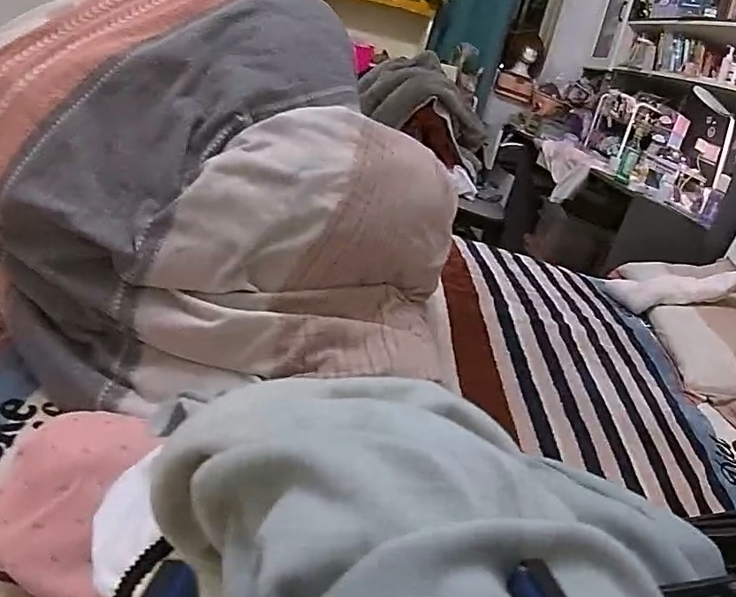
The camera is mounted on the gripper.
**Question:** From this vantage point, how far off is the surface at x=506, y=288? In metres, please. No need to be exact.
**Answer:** 1.2

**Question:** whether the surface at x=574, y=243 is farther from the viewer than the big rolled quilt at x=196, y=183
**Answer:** Yes

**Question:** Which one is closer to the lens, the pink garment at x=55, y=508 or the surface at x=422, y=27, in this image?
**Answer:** pink garment at x=55, y=508

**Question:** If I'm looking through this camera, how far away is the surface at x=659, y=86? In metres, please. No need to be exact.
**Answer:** 2.1

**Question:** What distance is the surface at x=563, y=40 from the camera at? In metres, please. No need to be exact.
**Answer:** 2.8

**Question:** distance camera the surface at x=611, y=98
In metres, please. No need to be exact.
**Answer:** 2.4

